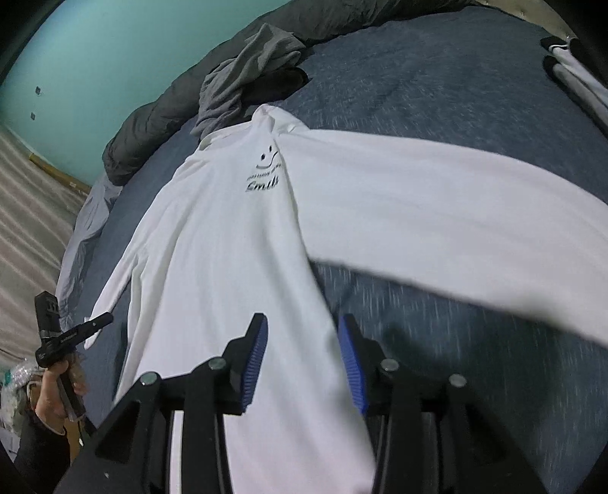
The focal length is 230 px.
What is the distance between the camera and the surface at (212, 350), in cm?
20.8 cm

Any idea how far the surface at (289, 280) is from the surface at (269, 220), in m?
0.072 m

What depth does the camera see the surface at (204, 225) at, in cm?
30.2 cm

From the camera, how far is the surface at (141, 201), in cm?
61.9 cm

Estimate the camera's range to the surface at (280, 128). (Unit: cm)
29.0 cm

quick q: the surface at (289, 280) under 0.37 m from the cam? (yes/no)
yes

